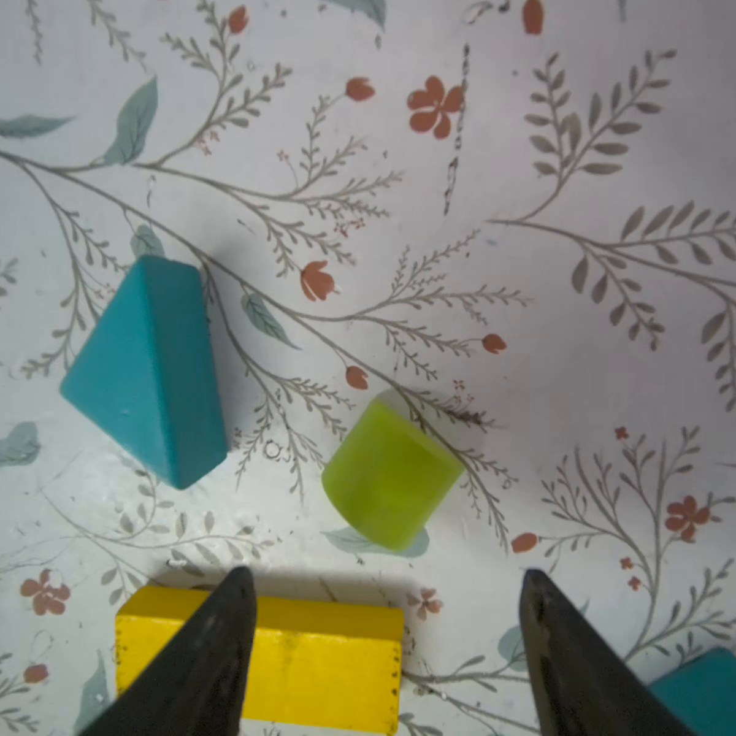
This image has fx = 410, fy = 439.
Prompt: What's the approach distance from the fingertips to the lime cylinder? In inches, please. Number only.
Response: 1

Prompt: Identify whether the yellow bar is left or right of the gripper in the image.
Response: left

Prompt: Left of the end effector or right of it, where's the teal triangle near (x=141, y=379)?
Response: left

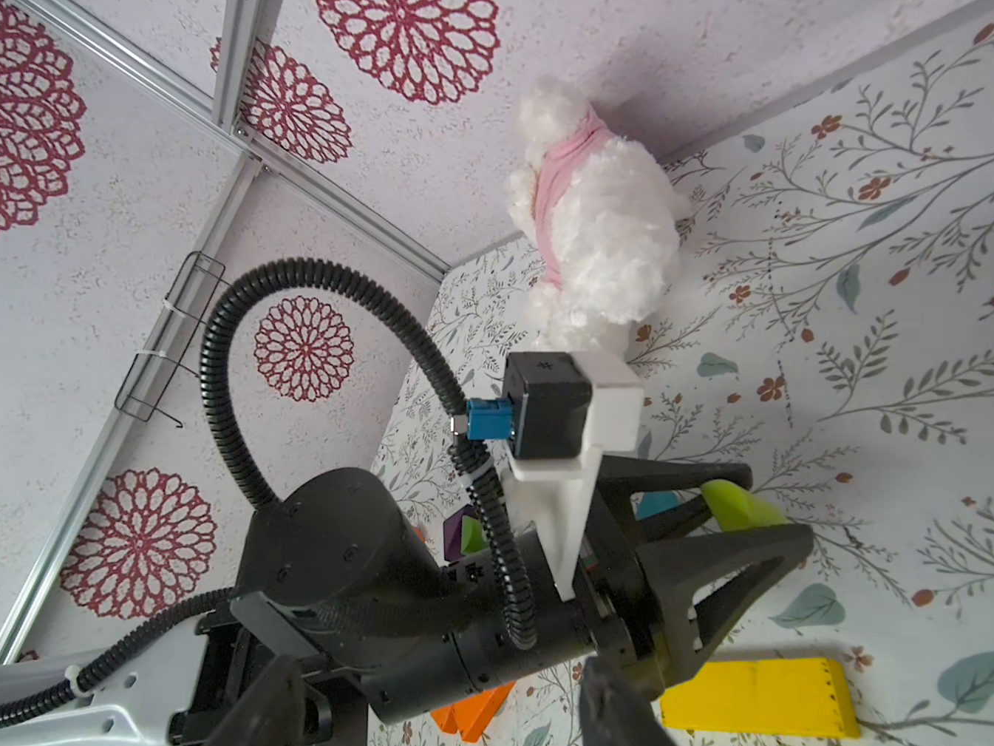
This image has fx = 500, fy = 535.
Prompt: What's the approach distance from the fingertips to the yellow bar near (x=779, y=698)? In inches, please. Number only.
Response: 4

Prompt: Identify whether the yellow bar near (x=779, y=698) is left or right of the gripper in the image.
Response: right

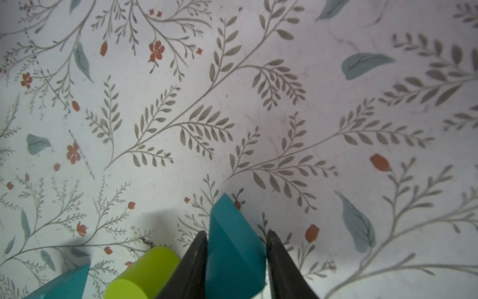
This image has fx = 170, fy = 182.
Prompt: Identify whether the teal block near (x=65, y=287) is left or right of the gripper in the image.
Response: left

